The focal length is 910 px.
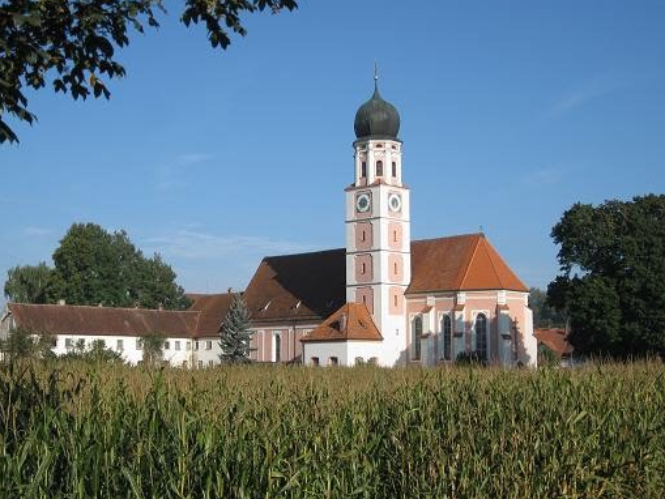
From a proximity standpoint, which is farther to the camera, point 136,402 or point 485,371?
point 485,371

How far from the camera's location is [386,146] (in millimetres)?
64499

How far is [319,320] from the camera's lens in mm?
65642

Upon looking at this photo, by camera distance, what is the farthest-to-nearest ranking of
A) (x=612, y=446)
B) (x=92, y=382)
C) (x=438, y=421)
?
(x=612, y=446)
(x=438, y=421)
(x=92, y=382)

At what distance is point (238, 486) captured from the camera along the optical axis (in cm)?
645

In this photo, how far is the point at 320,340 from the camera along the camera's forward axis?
6104 cm

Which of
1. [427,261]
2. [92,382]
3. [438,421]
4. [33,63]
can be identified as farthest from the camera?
[427,261]

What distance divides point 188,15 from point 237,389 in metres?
4.18

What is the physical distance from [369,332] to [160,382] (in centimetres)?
5327

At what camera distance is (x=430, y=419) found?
9698 millimetres

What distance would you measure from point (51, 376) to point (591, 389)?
8.44 metres

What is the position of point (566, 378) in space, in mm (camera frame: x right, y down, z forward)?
(3304, 1819, 12912)

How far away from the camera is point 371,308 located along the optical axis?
61673 millimetres

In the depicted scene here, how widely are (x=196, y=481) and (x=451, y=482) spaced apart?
3817 mm

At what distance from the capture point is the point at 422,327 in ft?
200

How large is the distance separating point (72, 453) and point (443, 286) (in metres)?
56.0

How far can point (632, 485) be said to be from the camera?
41.4 ft

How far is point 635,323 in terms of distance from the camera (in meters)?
49.2

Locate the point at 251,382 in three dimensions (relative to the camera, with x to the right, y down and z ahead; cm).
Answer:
(-95, 155, 1061)

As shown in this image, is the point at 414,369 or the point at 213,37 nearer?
the point at 213,37

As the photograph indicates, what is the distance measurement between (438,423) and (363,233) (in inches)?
2124

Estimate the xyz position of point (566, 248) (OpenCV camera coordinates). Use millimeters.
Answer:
(14002, -37, 54782)

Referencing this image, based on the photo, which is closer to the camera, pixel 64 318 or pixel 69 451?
pixel 69 451
